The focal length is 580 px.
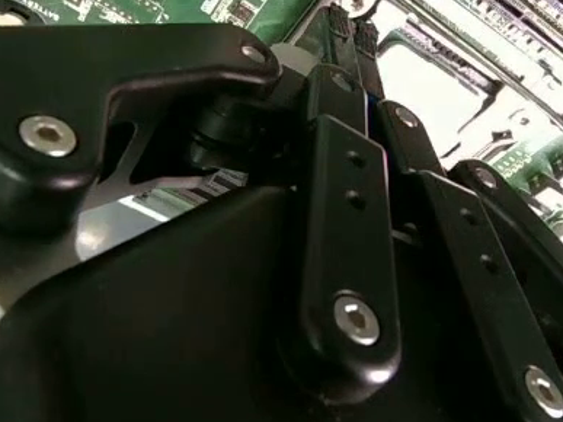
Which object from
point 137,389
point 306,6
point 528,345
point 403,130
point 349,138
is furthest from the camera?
point 306,6

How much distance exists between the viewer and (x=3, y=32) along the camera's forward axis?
0.275 feet

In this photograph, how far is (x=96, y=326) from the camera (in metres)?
0.063

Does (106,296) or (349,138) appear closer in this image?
(106,296)

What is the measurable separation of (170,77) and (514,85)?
4.79 inches

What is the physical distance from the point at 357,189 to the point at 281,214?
1.3 cm

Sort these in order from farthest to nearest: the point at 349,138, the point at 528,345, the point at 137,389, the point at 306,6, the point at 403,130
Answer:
the point at 306,6 > the point at 403,130 > the point at 349,138 > the point at 528,345 > the point at 137,389

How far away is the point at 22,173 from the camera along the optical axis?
0.229ft

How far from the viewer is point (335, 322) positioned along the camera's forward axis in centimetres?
6.9

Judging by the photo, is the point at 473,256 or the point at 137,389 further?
the point at 473,256

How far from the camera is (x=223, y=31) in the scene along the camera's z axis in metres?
0.115

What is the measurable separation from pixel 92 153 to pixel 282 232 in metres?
0.030

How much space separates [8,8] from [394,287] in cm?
15.1

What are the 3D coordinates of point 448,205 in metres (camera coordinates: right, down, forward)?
(0.030, -0.001, 0.103)

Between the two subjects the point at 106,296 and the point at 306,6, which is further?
the point at 306,6

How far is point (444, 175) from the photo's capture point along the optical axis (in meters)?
0.121

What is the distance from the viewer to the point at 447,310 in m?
0.089

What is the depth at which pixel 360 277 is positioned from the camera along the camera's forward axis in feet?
0.251

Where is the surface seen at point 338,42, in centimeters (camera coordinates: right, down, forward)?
(1.5, -4.3, 14.5)

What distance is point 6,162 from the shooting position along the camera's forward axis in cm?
6.9

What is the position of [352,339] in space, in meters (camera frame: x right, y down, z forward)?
(0.008, 0.015, 0.068)

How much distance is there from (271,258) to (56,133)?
0.034m

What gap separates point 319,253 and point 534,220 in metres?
0.067
